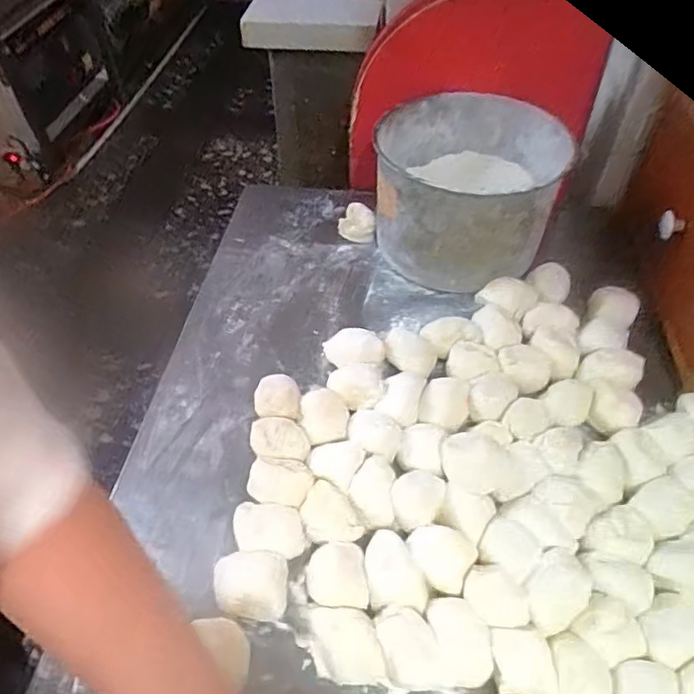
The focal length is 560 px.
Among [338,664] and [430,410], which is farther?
[430,410]

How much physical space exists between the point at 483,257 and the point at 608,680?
0.389 m

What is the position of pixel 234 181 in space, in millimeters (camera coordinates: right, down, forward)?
(-446, -653, 2231)

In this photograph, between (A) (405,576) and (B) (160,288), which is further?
(B) (160,288)

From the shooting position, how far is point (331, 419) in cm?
52.2

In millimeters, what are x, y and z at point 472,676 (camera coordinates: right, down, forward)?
(86, 227, 389)

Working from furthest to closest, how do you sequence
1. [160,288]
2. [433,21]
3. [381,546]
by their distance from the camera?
[160,288]
[433,21]
[381,546]

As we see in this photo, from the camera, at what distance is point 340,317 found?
0.634m

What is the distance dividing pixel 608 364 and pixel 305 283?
1.122ft

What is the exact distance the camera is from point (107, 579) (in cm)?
29.1

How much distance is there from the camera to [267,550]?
44.4cm

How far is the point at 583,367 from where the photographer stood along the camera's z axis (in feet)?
1.789

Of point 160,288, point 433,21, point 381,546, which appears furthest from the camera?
point 160,288

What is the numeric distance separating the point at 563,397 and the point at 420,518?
18.7cm

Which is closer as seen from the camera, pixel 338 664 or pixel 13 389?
pixel 13 389

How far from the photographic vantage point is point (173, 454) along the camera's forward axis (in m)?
0.527

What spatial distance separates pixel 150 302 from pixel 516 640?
1.884m

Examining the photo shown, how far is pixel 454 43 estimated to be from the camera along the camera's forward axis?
0.646m

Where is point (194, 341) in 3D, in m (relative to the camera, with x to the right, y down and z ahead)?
(-0.166, -0.006, 0.615)

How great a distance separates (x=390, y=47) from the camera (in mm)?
658

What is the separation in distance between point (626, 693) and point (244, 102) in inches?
88.39

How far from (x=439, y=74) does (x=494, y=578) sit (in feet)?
1.939

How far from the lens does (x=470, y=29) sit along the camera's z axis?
0.610 m
